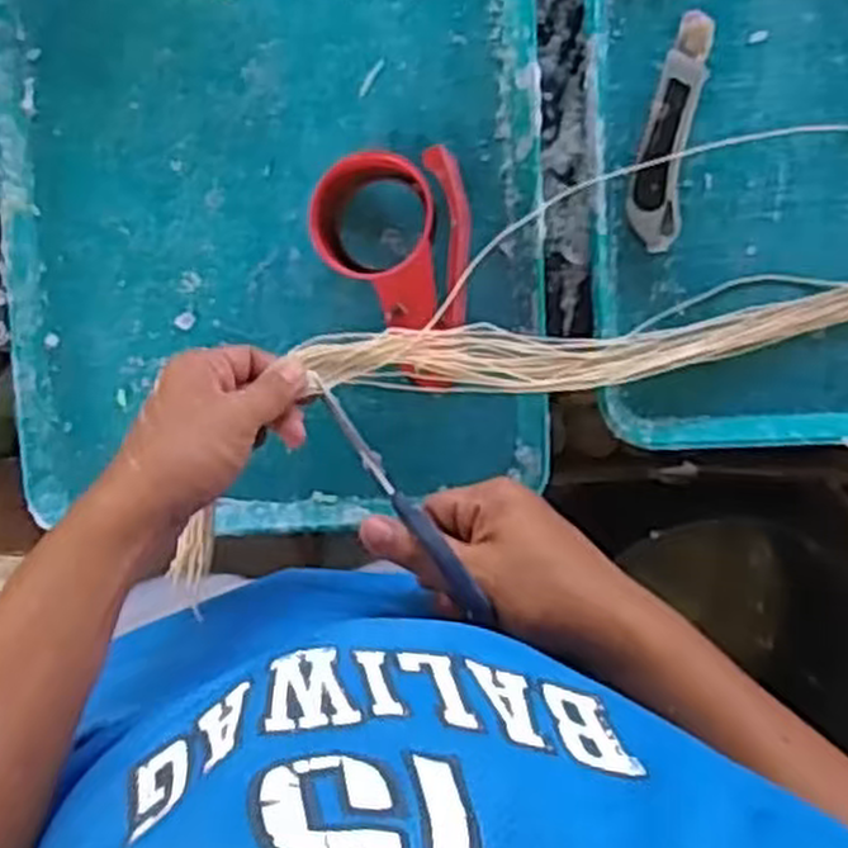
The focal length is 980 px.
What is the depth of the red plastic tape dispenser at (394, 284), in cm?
61.6
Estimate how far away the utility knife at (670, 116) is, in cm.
61.8
